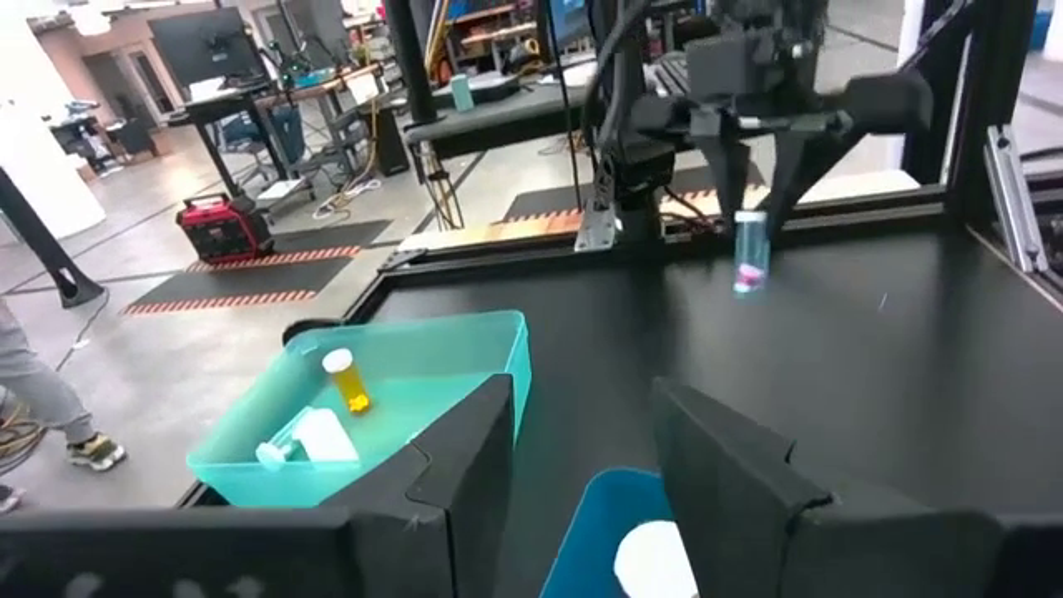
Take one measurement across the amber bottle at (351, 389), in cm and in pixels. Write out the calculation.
Actual span ≈ 6.9 cm
Opposite edges: (332, 350), (363, 413)
Apparent span = √((363 - 332)² + (413 - 350)²) = 70 px
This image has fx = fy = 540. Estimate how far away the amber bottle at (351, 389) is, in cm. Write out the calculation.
Distance = focal length · actual span / apparent span = 540 · 6.9 / 70 = 53.2 cm
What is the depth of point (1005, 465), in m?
0.343
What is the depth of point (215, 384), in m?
2.283
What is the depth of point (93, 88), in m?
4.785
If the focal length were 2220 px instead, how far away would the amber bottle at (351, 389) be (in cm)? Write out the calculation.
Distance = focal length · actual span / apparent span = 2220 · 6.9 / 70 = 218.8 cm
